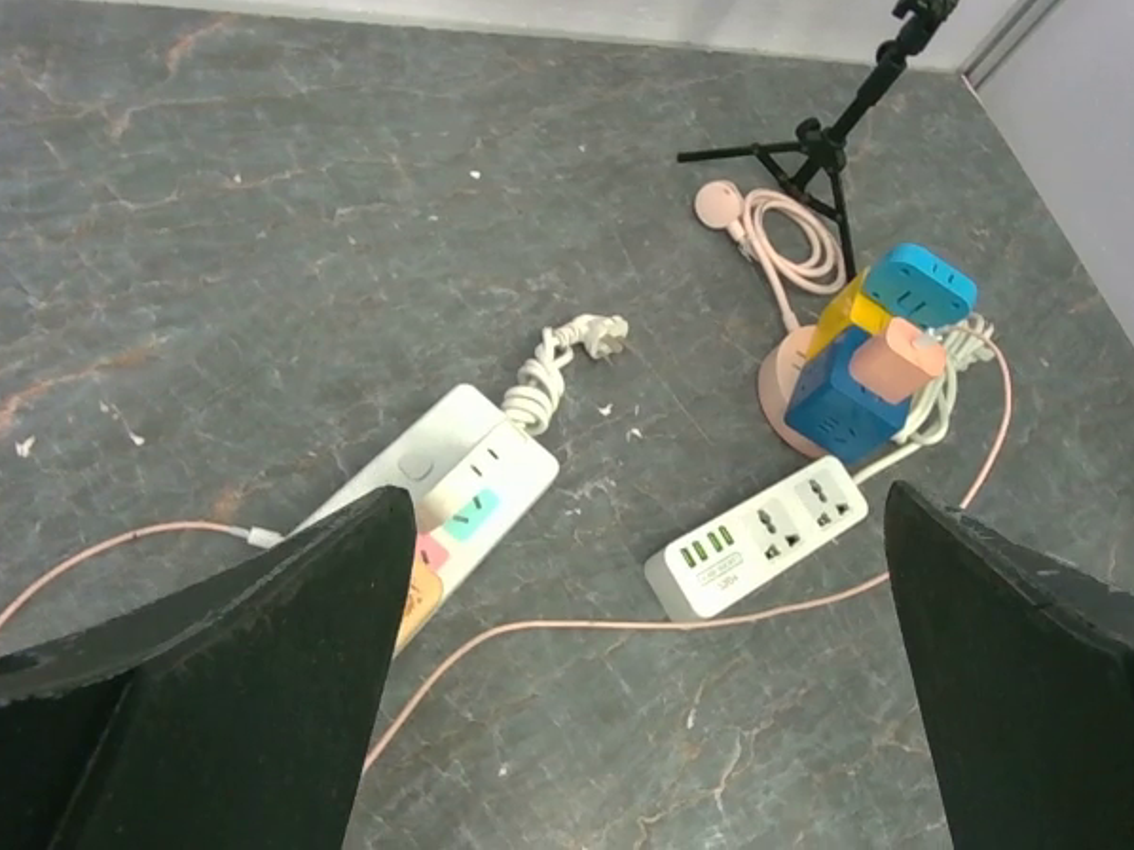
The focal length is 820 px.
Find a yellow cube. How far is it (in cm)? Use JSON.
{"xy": [852, 310], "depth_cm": 55.7}
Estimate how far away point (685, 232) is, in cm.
65.4
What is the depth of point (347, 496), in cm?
42.7
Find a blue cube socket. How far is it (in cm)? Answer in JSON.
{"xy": [913, 285], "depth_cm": 53.1}
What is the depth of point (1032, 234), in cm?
85.5
